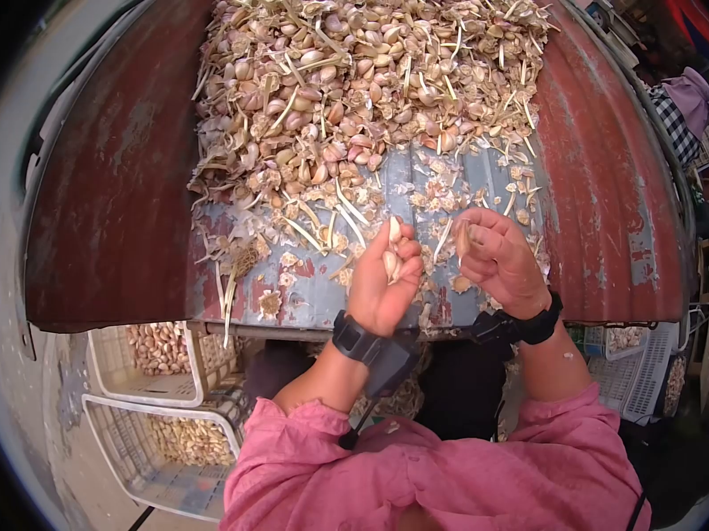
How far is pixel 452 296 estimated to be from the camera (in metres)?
0.368

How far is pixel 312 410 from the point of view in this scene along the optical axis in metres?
0.255

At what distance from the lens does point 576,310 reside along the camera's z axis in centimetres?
30.6

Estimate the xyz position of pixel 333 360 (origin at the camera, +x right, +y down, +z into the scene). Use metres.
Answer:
(-0.023, 0.099, 0.274)

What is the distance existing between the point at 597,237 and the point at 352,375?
15.08 inches

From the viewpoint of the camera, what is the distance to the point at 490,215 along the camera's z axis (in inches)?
8.86

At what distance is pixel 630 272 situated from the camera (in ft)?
0.687

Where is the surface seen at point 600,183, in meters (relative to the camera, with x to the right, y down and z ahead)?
(0.353, -0.122, 0.259)

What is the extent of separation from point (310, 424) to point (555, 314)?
285 millimetres

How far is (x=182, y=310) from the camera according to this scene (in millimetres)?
328

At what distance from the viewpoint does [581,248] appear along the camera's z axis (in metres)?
0.307

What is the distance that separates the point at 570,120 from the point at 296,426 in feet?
1.955

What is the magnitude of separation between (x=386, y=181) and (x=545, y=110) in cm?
35.3

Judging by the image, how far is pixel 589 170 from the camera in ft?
0.914

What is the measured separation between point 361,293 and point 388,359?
0.072 metres

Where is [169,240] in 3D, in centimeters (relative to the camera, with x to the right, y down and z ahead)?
(-25.0, -3.3, 30.5)

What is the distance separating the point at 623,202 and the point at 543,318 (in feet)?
0.685

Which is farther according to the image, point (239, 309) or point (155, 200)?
point (239, 309)

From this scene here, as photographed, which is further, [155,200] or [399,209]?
[399,209]

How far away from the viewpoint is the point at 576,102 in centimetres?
27.6

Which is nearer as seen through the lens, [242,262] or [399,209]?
[242,262]
